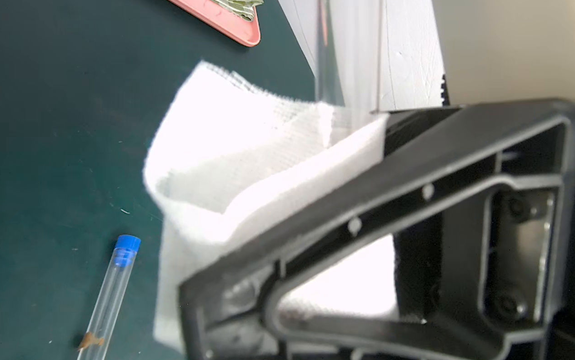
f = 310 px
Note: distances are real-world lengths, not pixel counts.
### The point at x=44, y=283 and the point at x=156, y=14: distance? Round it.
They're about 11 inches apart.

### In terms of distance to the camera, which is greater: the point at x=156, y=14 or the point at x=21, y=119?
That's the point at x=156, y=14.

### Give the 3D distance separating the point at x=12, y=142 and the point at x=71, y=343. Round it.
Estimated: 5 inches.

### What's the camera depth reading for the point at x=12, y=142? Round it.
I'd estimate 10 inches.

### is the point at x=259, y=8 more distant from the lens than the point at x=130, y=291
yes

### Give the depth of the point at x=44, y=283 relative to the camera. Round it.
The depth is 9 inches.

